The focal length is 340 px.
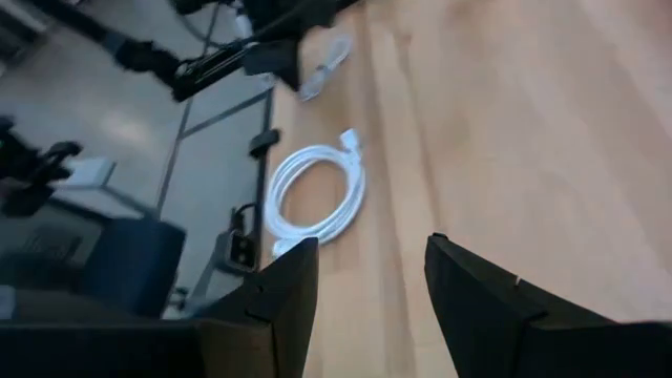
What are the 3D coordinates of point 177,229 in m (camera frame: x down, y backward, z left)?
(0.131, -1.173, 0.551)

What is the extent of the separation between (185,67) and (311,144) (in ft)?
1.445

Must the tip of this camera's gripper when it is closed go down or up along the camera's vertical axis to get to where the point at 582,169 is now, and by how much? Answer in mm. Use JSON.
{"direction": "up", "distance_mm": 37}

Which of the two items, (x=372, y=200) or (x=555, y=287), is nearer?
(x=555, y=287)

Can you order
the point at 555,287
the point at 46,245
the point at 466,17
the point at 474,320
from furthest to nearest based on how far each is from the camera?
1. the point at 46,245
2. the point at 466,17
3. the point at 555,287
4. the point at 474,320

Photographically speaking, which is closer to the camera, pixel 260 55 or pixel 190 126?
pixel 260 55

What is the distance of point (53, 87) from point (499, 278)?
4692 mm

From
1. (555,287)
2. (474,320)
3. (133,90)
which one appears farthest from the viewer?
(133,90)

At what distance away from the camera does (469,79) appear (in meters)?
0.391

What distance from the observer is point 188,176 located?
2.190 m

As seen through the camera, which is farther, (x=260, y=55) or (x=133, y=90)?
(x=133, y=90)

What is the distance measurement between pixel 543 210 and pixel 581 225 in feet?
0.096

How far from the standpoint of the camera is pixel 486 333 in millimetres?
70

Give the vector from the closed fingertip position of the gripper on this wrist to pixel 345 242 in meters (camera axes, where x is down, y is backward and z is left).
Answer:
(0.038, -0.268, 0.001)

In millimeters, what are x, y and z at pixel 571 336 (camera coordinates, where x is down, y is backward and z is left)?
(21, -48, -33)

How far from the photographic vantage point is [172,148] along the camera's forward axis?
2481mm

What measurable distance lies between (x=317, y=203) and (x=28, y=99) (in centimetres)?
432.1

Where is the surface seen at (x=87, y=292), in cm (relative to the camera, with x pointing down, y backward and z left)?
(35.7, -118.9, 88.1)

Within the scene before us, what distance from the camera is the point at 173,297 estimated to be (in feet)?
5.386

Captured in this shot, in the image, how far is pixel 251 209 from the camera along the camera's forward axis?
47.9 cm

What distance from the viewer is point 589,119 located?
304 mm

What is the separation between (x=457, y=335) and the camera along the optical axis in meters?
0.084

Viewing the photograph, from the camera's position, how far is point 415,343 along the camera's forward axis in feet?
0.967

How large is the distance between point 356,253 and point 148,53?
0.602 m

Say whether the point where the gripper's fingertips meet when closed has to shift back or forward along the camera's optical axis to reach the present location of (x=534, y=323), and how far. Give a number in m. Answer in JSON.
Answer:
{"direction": "back", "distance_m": 0.053}

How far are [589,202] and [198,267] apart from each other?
1.752m

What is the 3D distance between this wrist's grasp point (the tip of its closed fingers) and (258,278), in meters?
0.044
